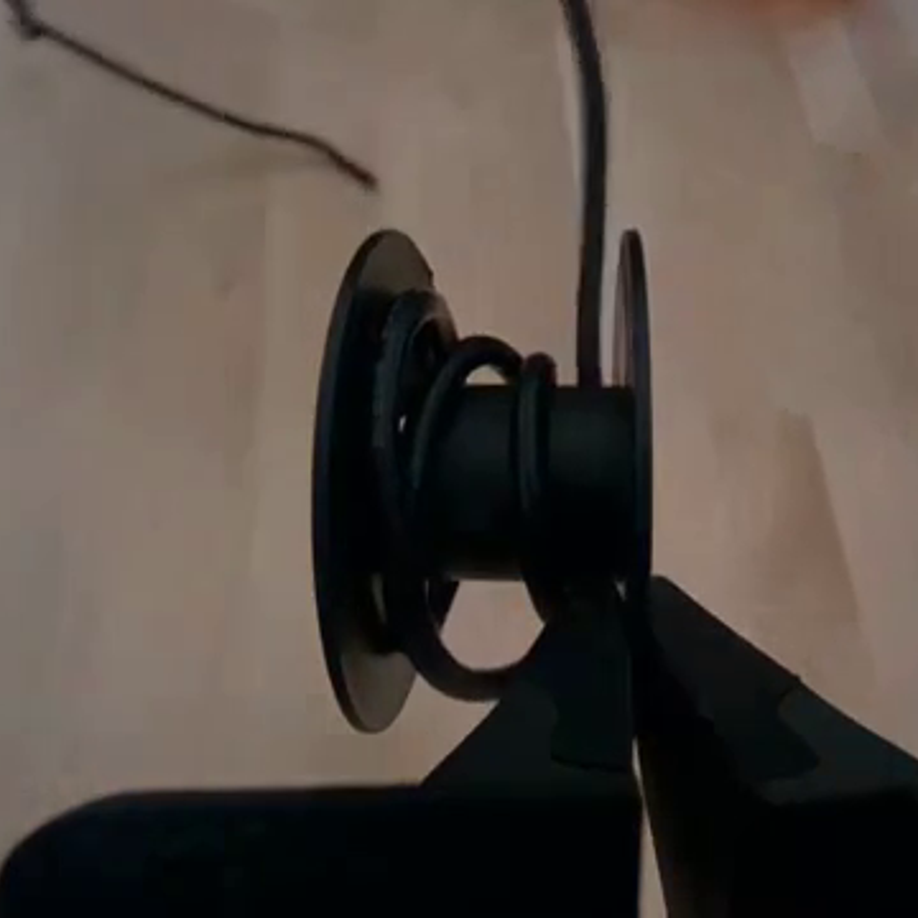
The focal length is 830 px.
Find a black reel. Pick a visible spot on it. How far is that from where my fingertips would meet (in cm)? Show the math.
Where the fingertips would meet: at (632, 610), depth ≈ 11.0 cm
Black reel: at (480, 475), depth ≈ 11.1 cm
Ahead = object depth - fingertip depth = 11.1 - 11.0 = 0.1 cm
Right of the fingertips ≈ -2.0 cm
Down from the fingertips ≈ -1.8 cm
Distance = √(ahead² + right² + down²) = √(0.1² + (-2.0)² + (-1.8)²) = 2.7 cm
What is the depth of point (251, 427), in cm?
28.8
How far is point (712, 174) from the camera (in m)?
0.390
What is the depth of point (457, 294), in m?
0.330
